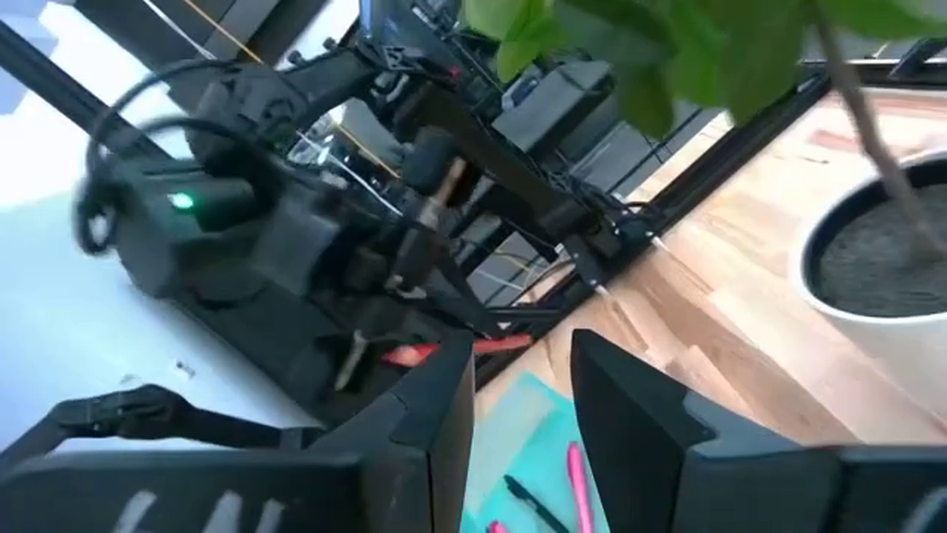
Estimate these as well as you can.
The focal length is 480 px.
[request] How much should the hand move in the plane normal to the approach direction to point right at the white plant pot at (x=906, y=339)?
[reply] 8.3 inches to the right, 2.6 inches down
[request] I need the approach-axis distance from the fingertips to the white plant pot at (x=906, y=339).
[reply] 4.8 inches
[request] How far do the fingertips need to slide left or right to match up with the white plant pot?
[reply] 8.3 inches to the right
